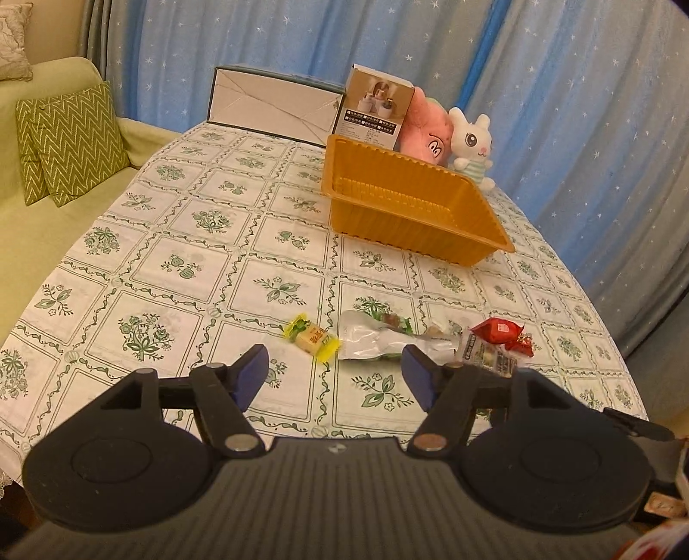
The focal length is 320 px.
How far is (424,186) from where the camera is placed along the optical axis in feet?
1.768

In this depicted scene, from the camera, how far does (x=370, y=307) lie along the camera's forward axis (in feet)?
1.071

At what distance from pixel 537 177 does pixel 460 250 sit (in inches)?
28.28

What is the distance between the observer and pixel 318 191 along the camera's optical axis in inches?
18.90

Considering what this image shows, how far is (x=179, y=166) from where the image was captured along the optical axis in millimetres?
430

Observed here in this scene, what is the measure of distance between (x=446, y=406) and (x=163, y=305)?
0.254 meters

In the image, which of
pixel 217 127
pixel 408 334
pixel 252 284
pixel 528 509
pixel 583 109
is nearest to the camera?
pixel 528 509

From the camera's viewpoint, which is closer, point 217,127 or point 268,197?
point 268,197

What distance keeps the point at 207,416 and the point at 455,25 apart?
937 millimetres

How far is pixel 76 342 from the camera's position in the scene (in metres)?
0.194

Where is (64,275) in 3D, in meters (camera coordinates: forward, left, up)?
(0.230, 0.265, -0.003)

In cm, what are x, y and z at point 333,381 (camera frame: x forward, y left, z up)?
(25.0, 0.2, -8.7)

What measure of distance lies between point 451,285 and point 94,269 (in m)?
0.412

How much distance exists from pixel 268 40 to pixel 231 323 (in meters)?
0.939

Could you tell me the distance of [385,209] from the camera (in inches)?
14.18

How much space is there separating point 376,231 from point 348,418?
0.795ft

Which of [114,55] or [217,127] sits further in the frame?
[114,55]

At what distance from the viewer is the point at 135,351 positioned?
0.212m

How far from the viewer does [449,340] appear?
0.936 ft

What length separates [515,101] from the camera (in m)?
0.702

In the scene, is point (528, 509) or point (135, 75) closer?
point (528, 509)

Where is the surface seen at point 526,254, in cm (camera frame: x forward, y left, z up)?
(53.8, -36.5, 3.4)

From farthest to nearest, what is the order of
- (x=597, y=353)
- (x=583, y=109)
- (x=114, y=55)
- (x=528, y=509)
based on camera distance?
1. (x=114, y=55)
2. (x=583, y=109)
3. (x=597, y=353)
4. (x=528, y=509)
